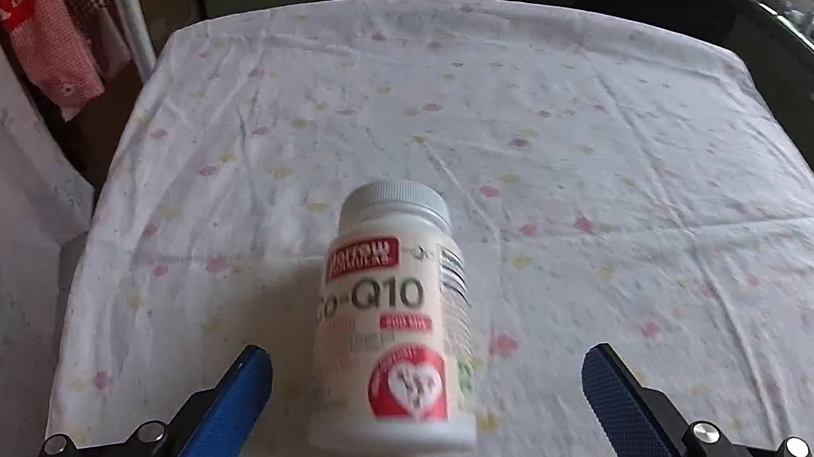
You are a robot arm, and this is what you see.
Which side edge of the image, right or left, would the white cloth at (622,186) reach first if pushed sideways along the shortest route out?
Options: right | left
right
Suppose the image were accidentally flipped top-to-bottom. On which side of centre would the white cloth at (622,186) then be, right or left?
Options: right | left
right
